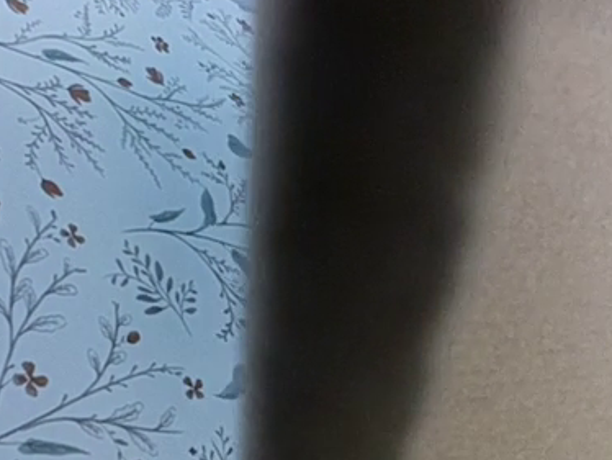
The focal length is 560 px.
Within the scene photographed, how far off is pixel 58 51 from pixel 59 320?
0.171 meters

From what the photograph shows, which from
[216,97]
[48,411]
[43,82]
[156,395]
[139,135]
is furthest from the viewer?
[216,97]

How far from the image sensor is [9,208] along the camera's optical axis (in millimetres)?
226

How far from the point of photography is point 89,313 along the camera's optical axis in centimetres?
23.4

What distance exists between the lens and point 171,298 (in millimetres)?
276

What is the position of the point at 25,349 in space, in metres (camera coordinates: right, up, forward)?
(-0.112, -0.049, 0.201)

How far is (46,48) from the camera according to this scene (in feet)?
0.958

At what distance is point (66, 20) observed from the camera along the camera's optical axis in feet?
1.041

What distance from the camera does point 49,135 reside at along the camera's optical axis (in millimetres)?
265

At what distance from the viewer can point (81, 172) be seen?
269mm

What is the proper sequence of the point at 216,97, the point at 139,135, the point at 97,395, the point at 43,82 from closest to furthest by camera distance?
the point at 97,395, the point at 43,82, the point at 139,135, the point at 216,97

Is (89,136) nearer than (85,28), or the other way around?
(89,136)

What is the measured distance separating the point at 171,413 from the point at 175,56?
264 millimetres

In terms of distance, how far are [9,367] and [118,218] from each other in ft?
0.343

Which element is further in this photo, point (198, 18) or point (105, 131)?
point (198, 18)

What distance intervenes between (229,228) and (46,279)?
134 millimetres

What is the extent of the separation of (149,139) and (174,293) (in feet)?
0.333

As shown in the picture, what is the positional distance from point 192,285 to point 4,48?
6.68 inches

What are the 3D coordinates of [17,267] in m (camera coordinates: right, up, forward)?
(-0.123, -0.016, 0.215)

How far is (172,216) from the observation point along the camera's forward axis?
1.002 ft

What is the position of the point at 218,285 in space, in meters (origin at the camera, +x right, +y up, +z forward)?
(-0.049, -0.031, 0.307)

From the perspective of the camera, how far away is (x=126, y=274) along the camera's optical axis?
0.261 meters

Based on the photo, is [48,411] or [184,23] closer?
[48,411]
